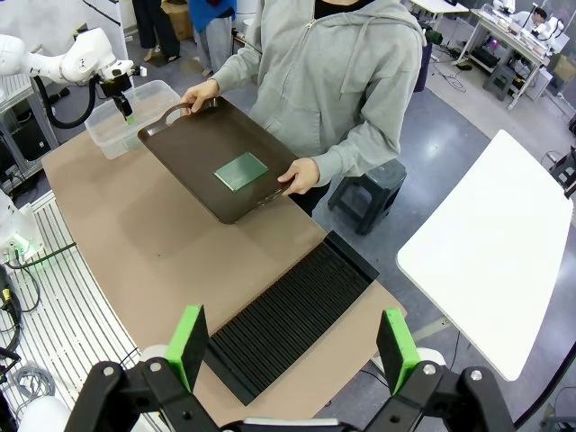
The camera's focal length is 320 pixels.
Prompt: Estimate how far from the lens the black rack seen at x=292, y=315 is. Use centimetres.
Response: 77.7 centimetres

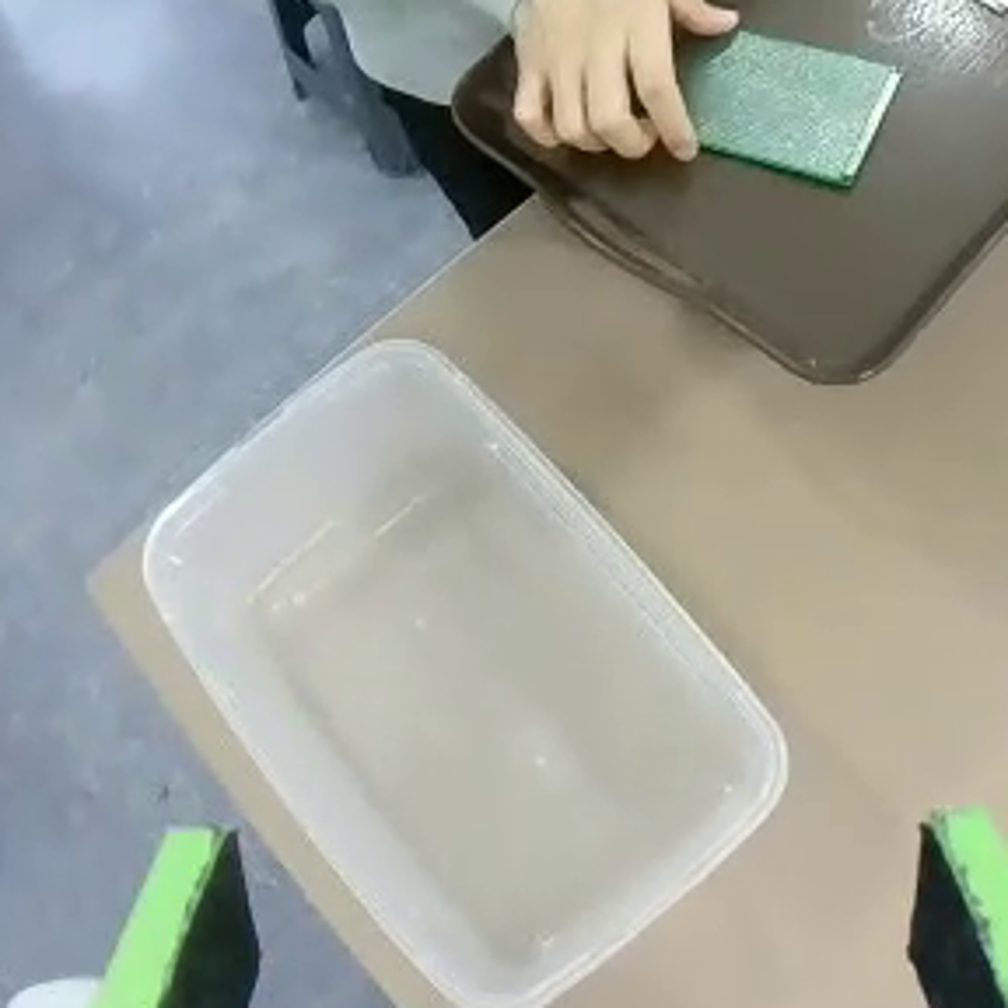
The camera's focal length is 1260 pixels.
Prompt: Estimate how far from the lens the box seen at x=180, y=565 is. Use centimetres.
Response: 67.3 centimetres

